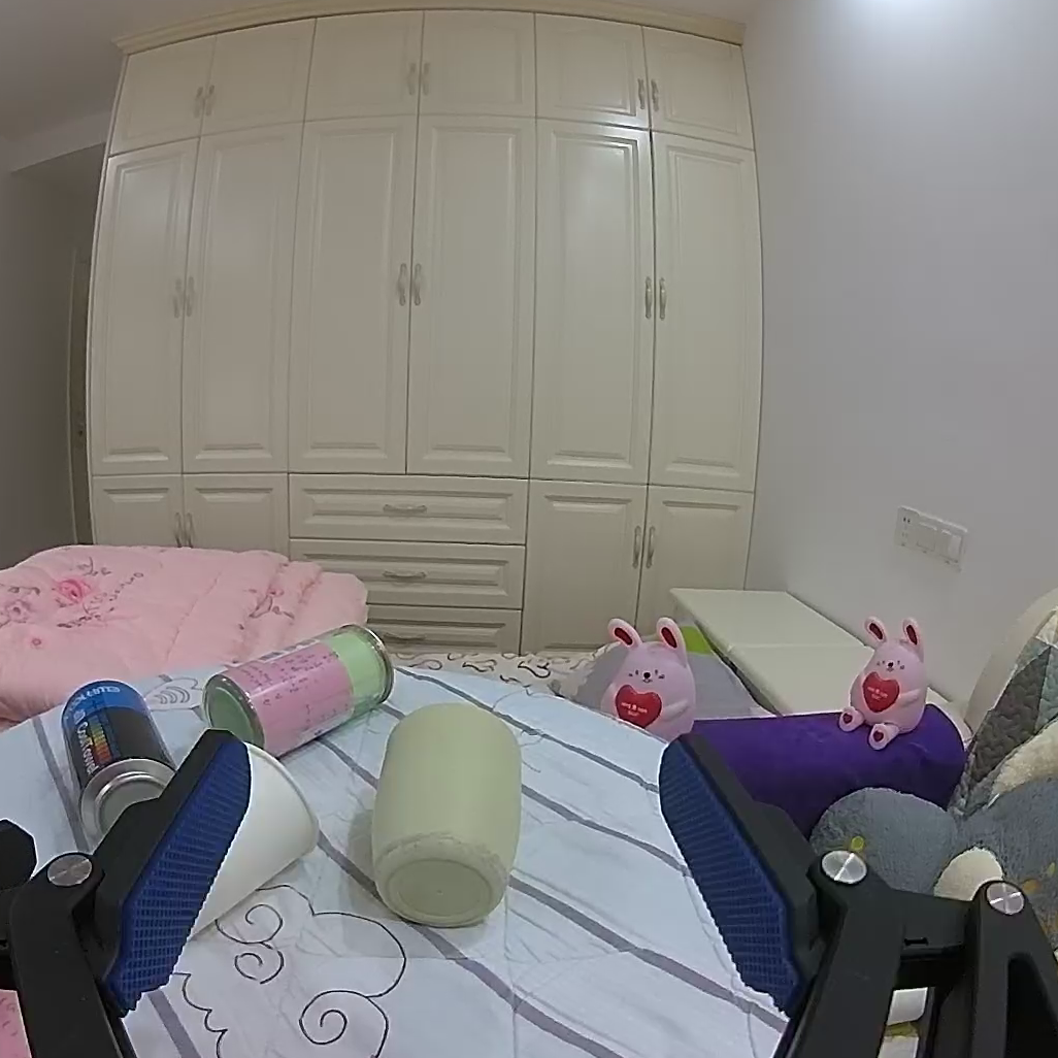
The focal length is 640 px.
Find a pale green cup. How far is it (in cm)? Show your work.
Position in the image: (449, 793)
Edges: (373, 814), (520, 814)
Span in the image = 520 - 373 = 147 px
Real span ≈ 6.9 cm
Depth = focal length × real span / span in the image = 640 × 6.9 / 147 = 30.0 cm
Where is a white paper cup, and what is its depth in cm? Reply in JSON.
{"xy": [276, 834], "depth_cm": 27.6}
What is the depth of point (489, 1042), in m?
0.201
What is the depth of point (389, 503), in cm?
203.8
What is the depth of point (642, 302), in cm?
184.9
